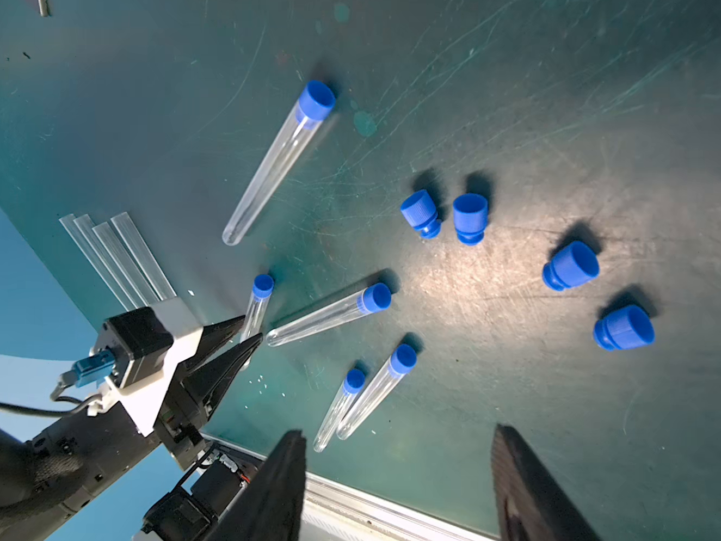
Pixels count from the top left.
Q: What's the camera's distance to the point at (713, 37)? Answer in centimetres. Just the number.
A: 9.5
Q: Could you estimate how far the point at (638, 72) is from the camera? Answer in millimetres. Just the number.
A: 109
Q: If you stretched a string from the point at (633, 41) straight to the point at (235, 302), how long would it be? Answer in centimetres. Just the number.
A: 33.9
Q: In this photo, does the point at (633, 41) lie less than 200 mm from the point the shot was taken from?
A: Yes
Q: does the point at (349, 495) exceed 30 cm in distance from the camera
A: Yes
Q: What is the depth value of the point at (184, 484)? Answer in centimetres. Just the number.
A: 65.9
